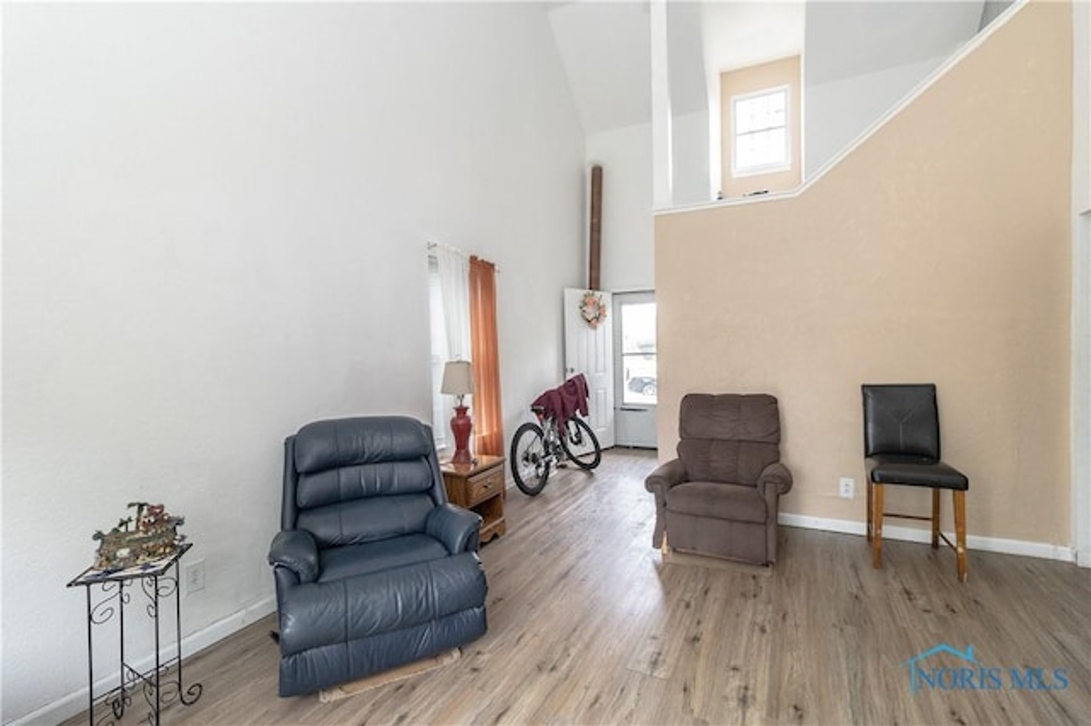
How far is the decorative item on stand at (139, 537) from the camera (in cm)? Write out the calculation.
Opposite edges: (96, 544), (185, 520)
Real size ≈ 34.9 cm
Size in pixels = √((185 − 96)² + (544 − 520)²) = 92 px
Focal length ≈ 490 px
Depth = focal length × real size / size in pixels = 490 × 34.9 / 92 = 185.9 cm
